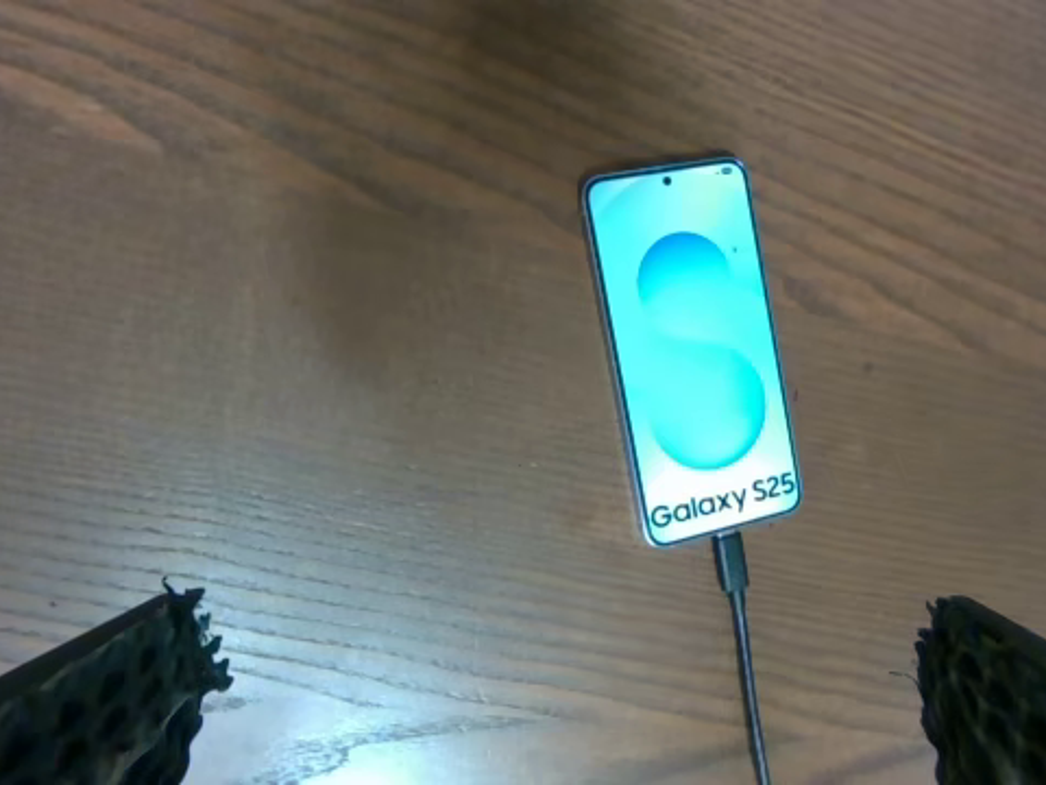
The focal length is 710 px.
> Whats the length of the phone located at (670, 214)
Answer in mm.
145 millimeters
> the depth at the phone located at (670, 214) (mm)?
274 millimeters
